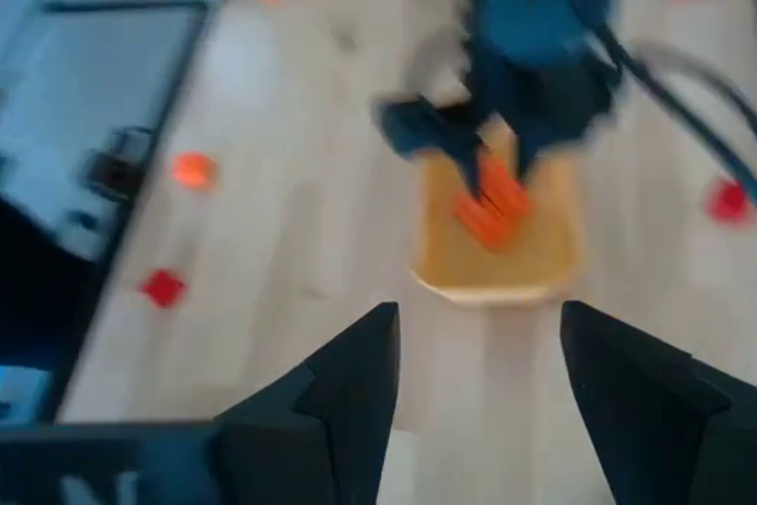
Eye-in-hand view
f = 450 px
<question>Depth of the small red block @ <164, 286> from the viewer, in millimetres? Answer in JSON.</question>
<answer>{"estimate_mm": 486}</answer>
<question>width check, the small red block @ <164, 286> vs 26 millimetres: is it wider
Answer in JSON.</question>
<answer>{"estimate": true}</answer>
